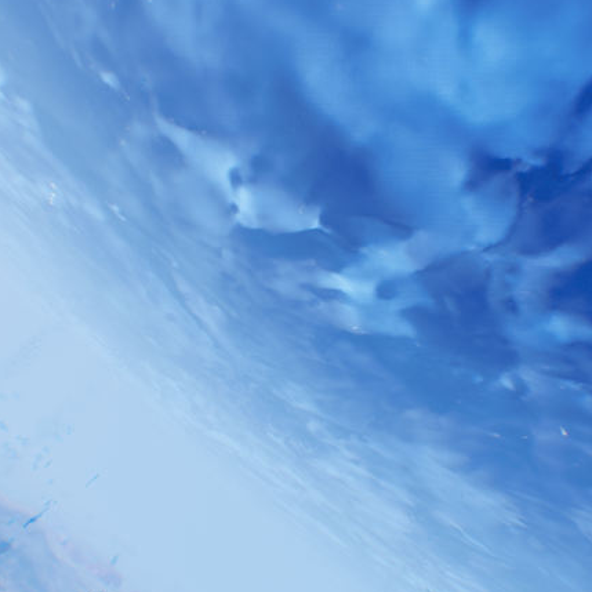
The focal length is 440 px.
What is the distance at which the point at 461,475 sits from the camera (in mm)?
15761

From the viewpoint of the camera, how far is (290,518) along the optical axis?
49.0 meters

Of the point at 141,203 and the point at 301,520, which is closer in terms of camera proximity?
the point at 141,203

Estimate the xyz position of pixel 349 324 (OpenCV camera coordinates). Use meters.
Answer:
(1.67, 0.92, 13.63)

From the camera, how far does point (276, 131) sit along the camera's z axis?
10.1 m

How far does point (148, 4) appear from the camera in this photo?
393 inches

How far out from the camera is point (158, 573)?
155ft

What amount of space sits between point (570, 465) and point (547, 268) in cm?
665

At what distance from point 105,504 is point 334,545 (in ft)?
134

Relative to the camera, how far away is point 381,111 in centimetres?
809

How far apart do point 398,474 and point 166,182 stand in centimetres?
1549

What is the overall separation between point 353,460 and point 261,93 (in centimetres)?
1811

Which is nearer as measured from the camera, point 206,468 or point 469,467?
point 469,467

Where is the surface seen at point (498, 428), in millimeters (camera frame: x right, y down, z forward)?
(5804, 3808, 12353)

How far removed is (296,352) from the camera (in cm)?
1752

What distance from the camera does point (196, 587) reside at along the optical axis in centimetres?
6342

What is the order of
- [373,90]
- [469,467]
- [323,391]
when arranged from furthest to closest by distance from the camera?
[323,391]
[469,467]
[373,90]

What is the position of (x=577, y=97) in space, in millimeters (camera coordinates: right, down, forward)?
(3850, -2704, 6061)

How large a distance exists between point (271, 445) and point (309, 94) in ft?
86.5

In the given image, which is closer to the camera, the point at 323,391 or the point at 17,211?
the point at 323,391

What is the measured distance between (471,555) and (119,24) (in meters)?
25.1

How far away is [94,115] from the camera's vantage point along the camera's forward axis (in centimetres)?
1477

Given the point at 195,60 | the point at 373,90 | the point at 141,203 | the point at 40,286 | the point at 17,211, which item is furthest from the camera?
the point at 40,286
